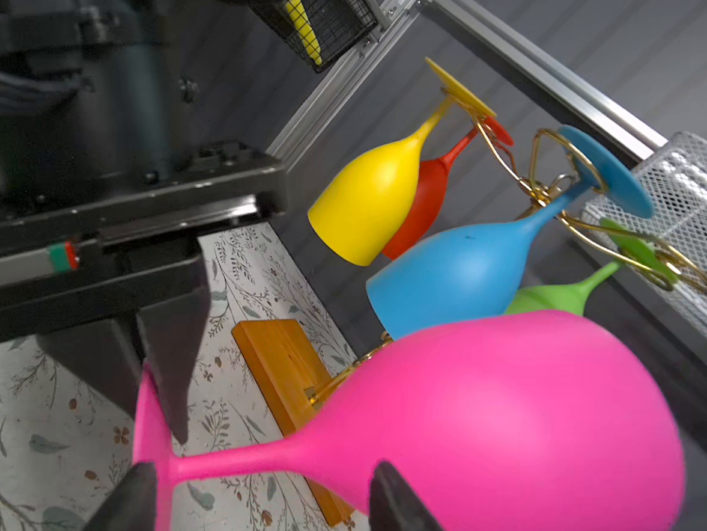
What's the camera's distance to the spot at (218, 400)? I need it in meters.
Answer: Roughly 0.380 m.
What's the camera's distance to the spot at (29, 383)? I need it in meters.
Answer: Roughly 0.245 m.
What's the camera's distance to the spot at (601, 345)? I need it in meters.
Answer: Roughly 0.162 m.
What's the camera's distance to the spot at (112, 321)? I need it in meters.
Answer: Roughly 0.098 m.
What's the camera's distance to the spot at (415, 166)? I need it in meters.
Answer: Roughly 0.391 m.
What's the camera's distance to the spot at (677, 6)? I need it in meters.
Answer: Roughly 0.594 m.
